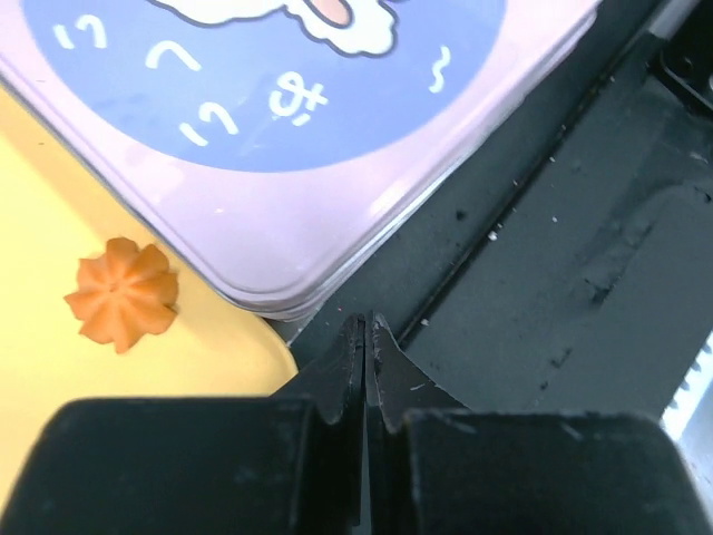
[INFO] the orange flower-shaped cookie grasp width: 4.0 cm
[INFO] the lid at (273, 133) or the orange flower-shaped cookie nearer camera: The lid
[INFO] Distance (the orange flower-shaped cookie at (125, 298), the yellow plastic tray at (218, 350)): 4.2 cm
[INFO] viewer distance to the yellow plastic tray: 18.0 cm
